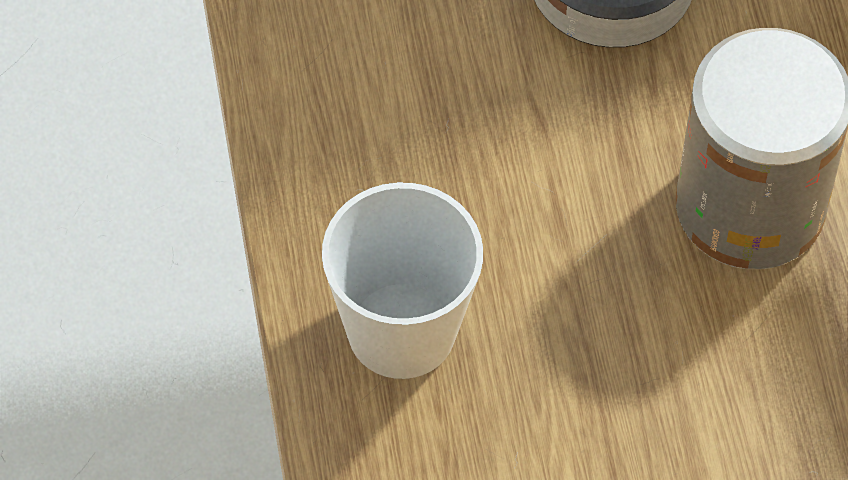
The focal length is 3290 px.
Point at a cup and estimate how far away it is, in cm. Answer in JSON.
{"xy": [402, 275], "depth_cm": 158.3}
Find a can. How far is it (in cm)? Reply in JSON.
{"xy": [762, 147], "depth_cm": 150.5}
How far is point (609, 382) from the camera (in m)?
1.569
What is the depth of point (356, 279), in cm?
156.6
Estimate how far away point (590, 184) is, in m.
1.621
